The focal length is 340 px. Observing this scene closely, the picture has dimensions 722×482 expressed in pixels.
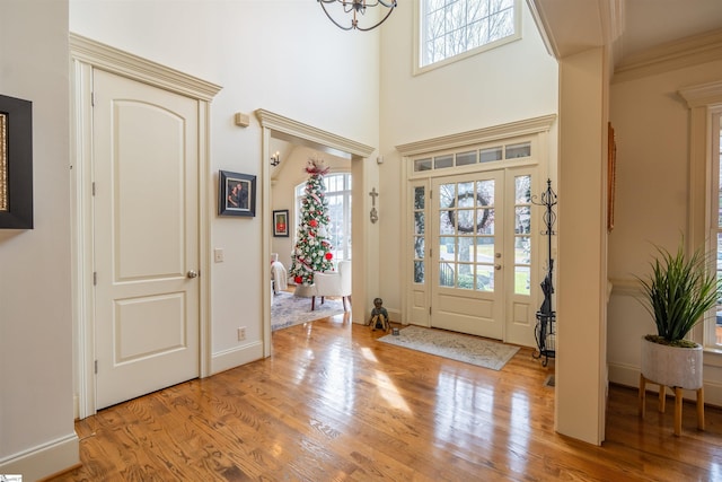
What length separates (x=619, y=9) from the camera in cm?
187

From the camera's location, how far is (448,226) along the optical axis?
14.1 feet

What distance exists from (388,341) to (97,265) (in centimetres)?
285

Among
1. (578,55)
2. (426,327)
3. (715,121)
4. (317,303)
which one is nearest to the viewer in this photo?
(578,55)

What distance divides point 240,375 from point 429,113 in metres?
3.78

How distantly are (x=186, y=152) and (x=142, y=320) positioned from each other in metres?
1.38

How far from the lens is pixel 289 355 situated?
11.5ft

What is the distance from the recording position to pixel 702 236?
250cm

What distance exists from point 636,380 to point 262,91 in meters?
4.22

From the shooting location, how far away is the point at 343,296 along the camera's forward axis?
18.6 feet

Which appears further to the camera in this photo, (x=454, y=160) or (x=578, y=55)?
(x=454, y=160)

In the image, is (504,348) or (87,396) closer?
(87,396)

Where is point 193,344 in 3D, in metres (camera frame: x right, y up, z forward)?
(-1.44, -0.89, 2.91)

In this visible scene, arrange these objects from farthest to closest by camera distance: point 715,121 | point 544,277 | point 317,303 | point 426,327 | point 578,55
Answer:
point 317,303 → point 426,327 → point 544,277 → point 715,121 → point 578,55

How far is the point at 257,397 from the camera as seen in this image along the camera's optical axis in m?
2.57

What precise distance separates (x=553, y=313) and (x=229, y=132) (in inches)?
139

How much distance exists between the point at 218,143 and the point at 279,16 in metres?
1.62

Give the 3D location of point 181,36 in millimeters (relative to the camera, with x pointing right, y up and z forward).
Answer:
(-1493, 1694, 2811)

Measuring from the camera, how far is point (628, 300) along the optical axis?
2.82m

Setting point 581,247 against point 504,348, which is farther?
point 504,348

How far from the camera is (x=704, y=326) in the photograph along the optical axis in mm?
2531

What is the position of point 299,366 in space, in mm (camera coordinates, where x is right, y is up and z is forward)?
(-582, -1184, 3205)

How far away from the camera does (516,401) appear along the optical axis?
8.29 ft
